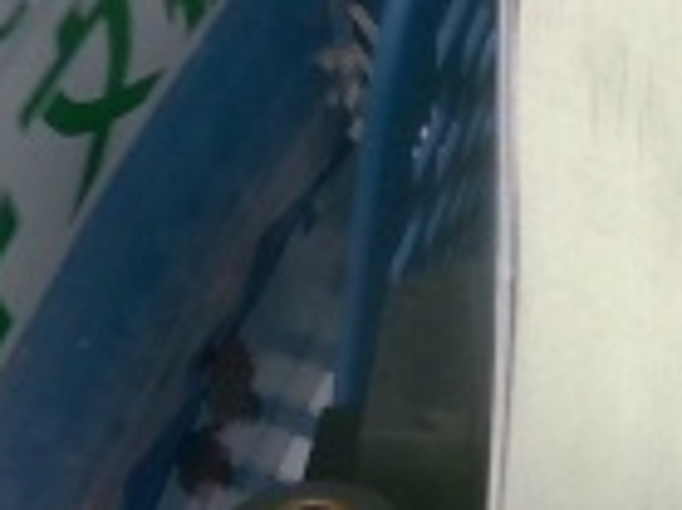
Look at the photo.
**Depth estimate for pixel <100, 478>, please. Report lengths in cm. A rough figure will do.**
Around 22 cm.

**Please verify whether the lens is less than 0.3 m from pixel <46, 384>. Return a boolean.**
True

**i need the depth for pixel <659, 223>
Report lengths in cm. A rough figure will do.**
Looks like 7 cm.

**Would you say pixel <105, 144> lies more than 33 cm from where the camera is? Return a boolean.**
False

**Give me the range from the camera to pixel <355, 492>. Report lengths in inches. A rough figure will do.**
Looks like 3 in.

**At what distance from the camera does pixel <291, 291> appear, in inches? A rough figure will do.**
It's 12 in away.

